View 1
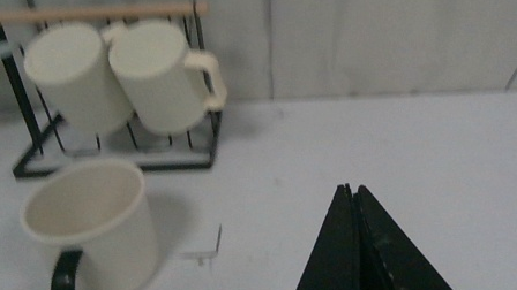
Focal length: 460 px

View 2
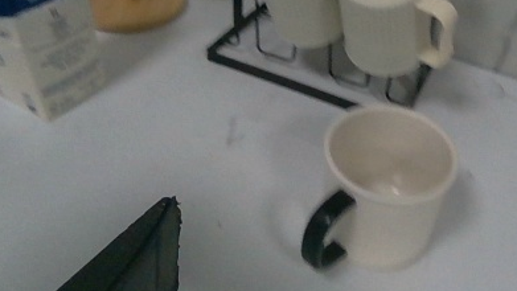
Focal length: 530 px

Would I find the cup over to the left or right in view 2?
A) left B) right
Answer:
B
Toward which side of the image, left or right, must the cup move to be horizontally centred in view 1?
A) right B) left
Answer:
A
